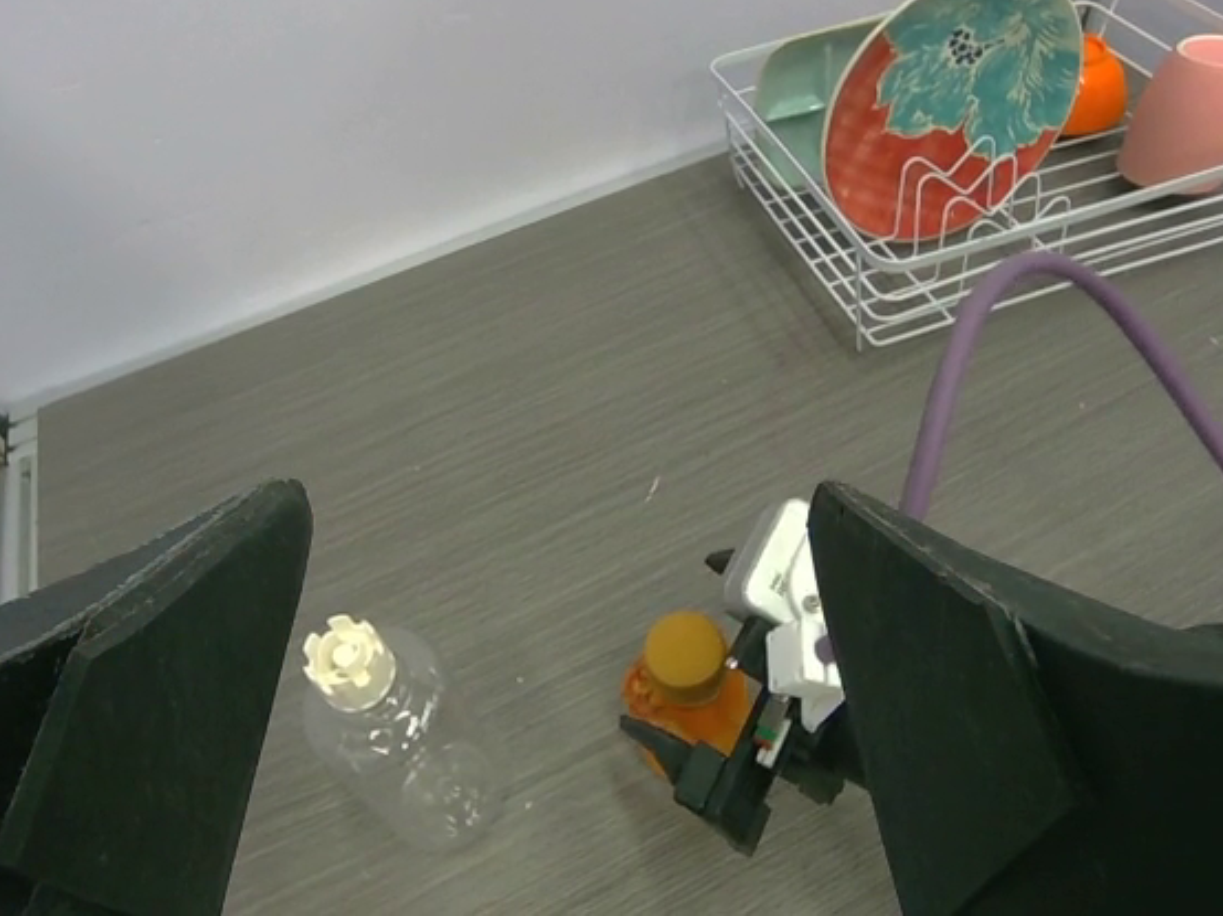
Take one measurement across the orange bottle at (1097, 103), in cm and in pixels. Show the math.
Actual span: about 7.5 cm
Endpoints: (1091, 133), (1110, 51)
Apparent span = sqrt((1110 - 1091)^2 + (133 - 51)^2) = 84 px
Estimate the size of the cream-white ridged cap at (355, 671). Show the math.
Actual span: about 3.7 cm
Endpoints: (324, 631), (378, 701)
Apparent span = sqrt((378 - 324)^2 + (701 - 631)^2) = 88 px
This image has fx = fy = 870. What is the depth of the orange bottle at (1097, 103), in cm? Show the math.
Depth = focal length * actual span / apparent span = 870 * 7.5 / 84 = 77.7 cm
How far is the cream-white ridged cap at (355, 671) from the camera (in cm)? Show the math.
Depth = focal length * actual span / apparent span = 870 * 3.7 / 88 = 36.6 cm
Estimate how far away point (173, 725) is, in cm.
9.8
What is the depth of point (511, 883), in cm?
45.4
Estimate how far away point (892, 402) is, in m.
0.629
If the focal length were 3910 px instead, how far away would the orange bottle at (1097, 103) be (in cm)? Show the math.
Depth = focal length * actual span / apparent span = 3910 * 7.5 / 84 = 349.1 cm
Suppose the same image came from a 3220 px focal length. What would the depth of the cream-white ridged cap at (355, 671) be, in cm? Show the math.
Depth = focal length * actual span / apparent span = 3220 * 3.7 / 88 = 135.4 cm
